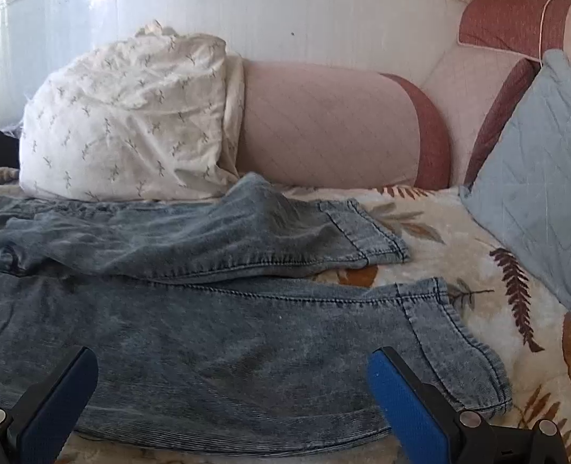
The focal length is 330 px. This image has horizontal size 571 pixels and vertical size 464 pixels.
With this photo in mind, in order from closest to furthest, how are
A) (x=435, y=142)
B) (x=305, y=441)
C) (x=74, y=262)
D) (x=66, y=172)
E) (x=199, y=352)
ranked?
(x=305, y=441) < (x=199, y=352) < (x=74, y=262) < (x=66, y=172) < (x=435, y=142)

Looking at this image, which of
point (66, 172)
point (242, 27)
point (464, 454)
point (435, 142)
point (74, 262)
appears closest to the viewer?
point (464, 454)

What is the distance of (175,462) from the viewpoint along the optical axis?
154 millimetres

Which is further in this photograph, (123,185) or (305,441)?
(123,185)

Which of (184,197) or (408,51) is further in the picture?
(408,51)

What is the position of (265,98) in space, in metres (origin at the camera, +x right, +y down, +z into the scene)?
(-0.029, -0.235, 0.537)

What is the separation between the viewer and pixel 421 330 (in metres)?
0.273

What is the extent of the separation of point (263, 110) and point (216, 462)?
513mm

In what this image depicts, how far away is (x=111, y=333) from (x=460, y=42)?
1.028 metres

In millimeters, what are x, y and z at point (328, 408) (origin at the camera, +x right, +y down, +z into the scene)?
(34, 121, 201)

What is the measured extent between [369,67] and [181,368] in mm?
836

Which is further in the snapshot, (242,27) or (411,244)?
(242,27)

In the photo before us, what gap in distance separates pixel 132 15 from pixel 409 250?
81.9 cm

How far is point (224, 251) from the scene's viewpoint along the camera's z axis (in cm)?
28.9

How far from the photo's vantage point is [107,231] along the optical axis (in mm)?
320

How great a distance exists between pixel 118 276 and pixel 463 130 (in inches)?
27.82

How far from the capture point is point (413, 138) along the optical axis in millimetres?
585

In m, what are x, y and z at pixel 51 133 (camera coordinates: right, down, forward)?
(-0.368, -0.170, 0.407)

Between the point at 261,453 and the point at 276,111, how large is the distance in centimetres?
50.7

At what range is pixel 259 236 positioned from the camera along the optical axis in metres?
0.302

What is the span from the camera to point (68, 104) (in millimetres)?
413

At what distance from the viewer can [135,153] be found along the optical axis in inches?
16.83

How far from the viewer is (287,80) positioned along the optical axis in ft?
1.844
